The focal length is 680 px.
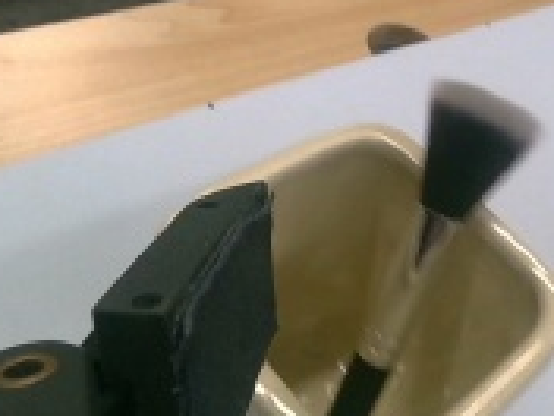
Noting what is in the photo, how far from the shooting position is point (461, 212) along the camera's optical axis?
171 millimetres

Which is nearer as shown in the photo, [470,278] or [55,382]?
[55,382]

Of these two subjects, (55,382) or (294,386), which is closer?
(55,382)

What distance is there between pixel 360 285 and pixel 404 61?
19.7cm

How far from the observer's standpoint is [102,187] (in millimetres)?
300

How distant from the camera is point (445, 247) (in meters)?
0.185

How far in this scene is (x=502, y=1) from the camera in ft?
1.584

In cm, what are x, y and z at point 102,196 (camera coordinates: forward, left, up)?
(29.7, 6.9, 0.4)

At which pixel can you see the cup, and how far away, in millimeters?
(445,367), 207 millimeters

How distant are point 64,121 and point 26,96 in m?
0.023

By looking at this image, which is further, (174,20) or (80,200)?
(174,20)

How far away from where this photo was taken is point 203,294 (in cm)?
8.0

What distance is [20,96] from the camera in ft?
1.154

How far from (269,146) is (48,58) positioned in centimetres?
12.6

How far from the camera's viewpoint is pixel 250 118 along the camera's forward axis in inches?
13.33

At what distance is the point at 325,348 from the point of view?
0.832 feet

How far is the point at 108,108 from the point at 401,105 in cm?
14.7

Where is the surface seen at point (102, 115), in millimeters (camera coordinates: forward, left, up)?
(352, 81, 44)
